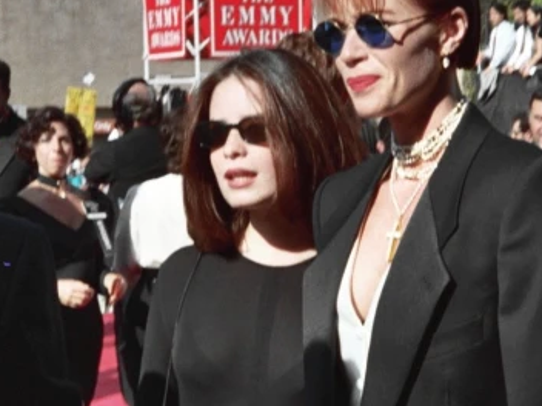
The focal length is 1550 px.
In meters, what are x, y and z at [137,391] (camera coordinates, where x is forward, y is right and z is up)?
(3.73, -0.32, -0.45)

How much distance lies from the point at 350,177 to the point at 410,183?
0.62 feet

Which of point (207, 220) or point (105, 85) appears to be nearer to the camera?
point (207, 220)

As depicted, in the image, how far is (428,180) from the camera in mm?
3248

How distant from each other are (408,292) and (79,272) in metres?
3.86

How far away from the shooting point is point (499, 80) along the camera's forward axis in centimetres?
2014

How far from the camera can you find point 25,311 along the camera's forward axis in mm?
1471

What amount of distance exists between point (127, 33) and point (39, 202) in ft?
102

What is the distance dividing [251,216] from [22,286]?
7.79 feet

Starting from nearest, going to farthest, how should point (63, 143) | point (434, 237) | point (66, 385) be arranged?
point (66, 385) < point (434, 237) < point (63, 143)

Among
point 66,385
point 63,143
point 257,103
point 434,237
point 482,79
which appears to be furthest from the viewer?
point 482,79

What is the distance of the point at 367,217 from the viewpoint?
343cm

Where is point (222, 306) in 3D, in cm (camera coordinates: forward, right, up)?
(363, -11, -24)

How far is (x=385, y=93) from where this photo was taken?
336 centimetres

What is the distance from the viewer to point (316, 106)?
12.6ft

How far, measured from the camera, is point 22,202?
6.91m

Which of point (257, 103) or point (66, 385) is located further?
point (257, 103)

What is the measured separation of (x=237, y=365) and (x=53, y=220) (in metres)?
3.50

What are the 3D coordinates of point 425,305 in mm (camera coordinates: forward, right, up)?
(3044, 304, -201)

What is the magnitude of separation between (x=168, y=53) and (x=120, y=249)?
17.3 m

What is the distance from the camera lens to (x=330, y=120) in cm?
385

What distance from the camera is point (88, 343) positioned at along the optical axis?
21.5 ft

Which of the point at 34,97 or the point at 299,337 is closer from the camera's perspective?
the point at 299,337
